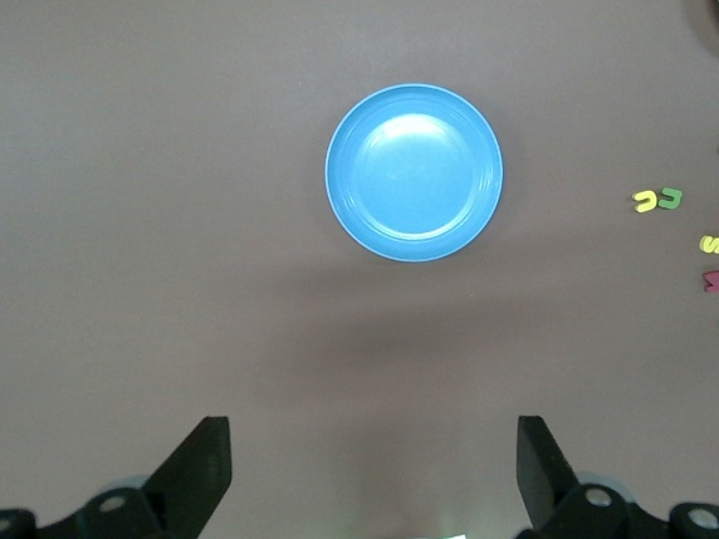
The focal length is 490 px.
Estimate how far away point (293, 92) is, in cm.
54.7
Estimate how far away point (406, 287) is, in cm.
59.2
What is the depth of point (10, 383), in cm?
61.5
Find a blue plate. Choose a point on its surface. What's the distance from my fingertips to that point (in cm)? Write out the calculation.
Where the fingertips would meet: pixel (375, 427), depth ≈ 16.4 cm
Blue plate: pixel (415, 161), depth ≈ 55.8 cm
Ahead = object depth - fingertip depth = 55.8 - 16.4 = 39.4 cm
Right of the fingertips ≈ 2.1 cm
Down from the fingertips ≈ -15.6 cm
Straight-line distance = √(ahead² + right² + down²) = √(39.4² + 2.1² + (-15.6)²) = 42.4 cm
